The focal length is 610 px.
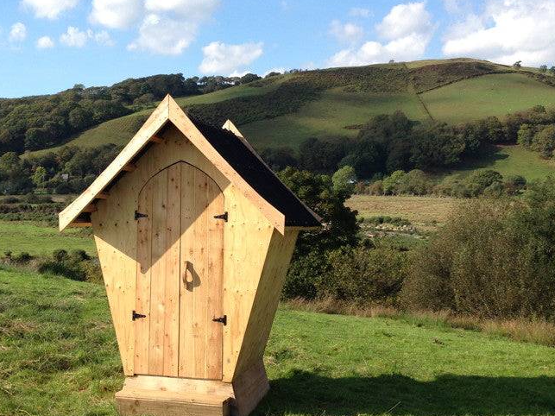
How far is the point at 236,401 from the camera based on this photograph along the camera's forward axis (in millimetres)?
8285

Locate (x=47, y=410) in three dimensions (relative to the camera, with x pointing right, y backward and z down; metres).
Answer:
(-3.20, -8.32, 2.82)

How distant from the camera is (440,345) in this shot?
1510 centimetres

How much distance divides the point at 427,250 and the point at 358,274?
392 cm

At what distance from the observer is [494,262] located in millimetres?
30858

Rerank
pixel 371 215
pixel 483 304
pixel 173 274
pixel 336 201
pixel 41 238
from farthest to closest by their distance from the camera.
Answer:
1. pixel 371 215
2. pixel 41 238
3. pixel 336 201
4. pixel 483 304
5. pixel 173 274

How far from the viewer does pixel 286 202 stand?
8.93 m

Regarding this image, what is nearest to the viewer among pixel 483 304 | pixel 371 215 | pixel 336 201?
pixel 483 304

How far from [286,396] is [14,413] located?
4053mm

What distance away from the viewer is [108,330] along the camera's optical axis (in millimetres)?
12581

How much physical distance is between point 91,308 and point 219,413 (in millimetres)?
7423

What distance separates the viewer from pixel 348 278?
33.0m

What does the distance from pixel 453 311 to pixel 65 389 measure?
2515 centimetres

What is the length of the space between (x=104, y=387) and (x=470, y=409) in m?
5.76

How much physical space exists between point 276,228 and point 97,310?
8.21 m

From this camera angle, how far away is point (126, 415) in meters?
8.32

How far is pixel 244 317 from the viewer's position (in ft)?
26.9

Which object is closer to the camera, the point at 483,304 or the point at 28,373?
the point at 28,373

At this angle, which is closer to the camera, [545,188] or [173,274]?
[173,274]

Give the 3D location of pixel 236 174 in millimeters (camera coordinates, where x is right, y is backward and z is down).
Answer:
(-528, -7851, -428)

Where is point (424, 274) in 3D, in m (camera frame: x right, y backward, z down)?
(7.62, -32.57, 3.45)

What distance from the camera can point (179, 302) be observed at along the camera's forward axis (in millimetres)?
8423
